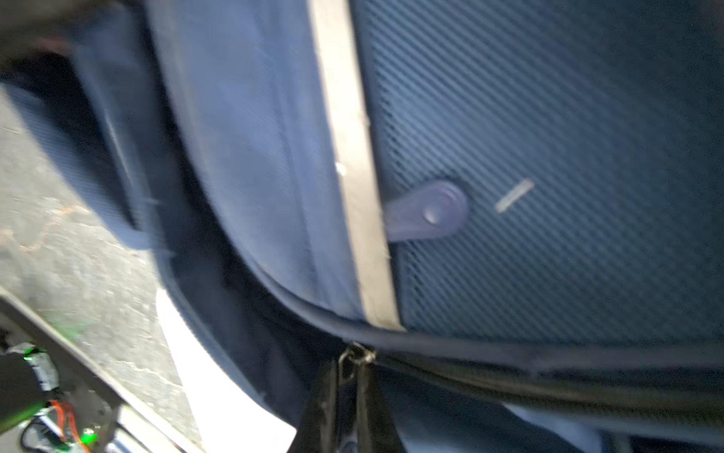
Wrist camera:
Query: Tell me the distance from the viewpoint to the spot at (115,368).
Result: 23.9 centimeters
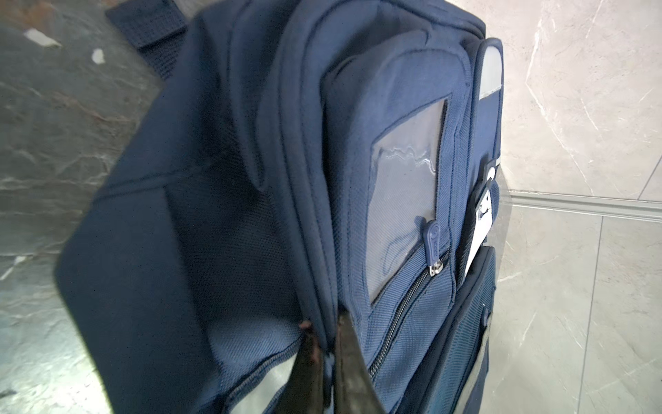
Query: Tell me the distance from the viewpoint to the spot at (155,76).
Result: 10.3 centimeters
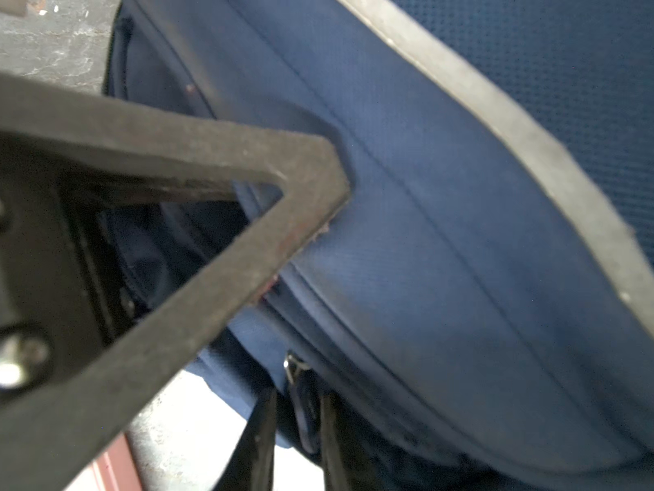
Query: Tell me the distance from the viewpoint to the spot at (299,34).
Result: 6.7 centimeters
